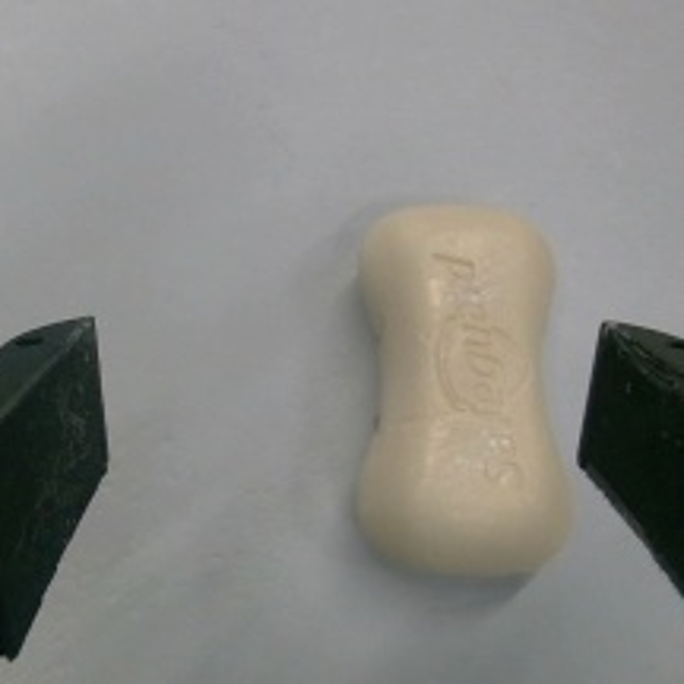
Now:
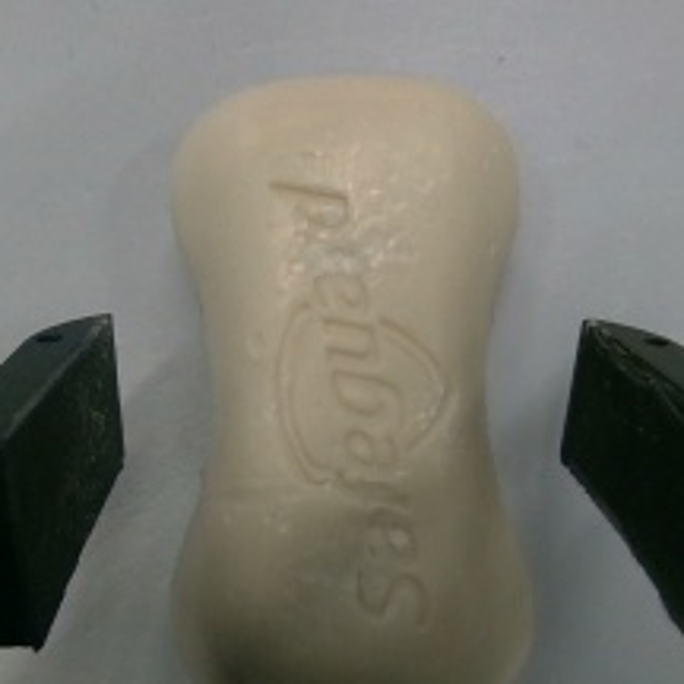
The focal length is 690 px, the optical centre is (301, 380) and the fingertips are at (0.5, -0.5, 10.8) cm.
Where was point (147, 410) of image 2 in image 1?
[319, 397]
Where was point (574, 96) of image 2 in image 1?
[576, 226]
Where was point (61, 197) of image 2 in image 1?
[267, 266]
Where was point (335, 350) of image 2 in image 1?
[469, 342]
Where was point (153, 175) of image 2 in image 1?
[328, 256]
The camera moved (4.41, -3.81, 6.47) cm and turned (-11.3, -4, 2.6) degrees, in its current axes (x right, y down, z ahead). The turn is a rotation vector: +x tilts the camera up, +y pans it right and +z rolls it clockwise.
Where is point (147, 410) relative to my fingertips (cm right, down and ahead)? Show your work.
In image 1: (319, 397)
Lens distortion: small
Corrected for the turn = (319, 397) rotated by (11.3, 4, -2.6) degrees = (366, 258)
Disparity in x = 366 − 147 = 219 px
Pixels from centre = 366 − 301 = 65 px
Depth = (focal length × move right − pixels from centre × move ahead) ÷ disparity = (690 × 4.41 − 65 × 6.47) ÷ 219 = (3042.9 − 420.55) ÷ 219 = 2622.35 ÷ 219 = 12.0 cm
Right of the camera = (x − centre x) × depth ÷ focal length = (147 − 301) × 12.0 ÷ 690 = -2.7 cm
Down from the camera = (y − centre y) × depth ÷ focal length = (410 − 380) × 12.0 ÷ 690 = 0.5 cm
From the fingertips = (right, down, depth) − fingertips = (-2.7, 0.5, 12.0) − (0.5, -0.5, 10.8) = (-3.2, 1.0, 1.2) cm
Between the fingers? maybe
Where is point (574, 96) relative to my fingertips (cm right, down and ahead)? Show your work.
In image 1: (576, 226)
Lens distortion: small
Corrected for the turn = (576, 226) rotated by (11.3, 4, -2.6) degrees = (644, 51)
Disparity in x = 644 − 574 = 70 px
Pixels from centre = 644 − 301 = 343 px
Depth = (focal length × move right − pixels from centre × move ahead) ÷ disparity = (690 × 4.41 − 343 × 6.47) ÷ 70 = (3042.9 − 2219.21) ÷ 70 = 823.69 ÷ 70 = 11.8 cm
Right of the camera = (x − centre x) × depth ÷ focal length = (574 − 301) × 11.8 ÷ 690 = 4.7 cm
Down from the camera = (y − centre y) × depth ÷ focal length = (96 − 380) × 11.8 ÷ 690 = -4.9 cm
From the fingertips = (right, down, depth) − fingertips = (4.7, -4.9, 11.8) − (0.5, -0.5, 10.8) = (4.2, -4.4, 1.0) cm
Between the fingers? no
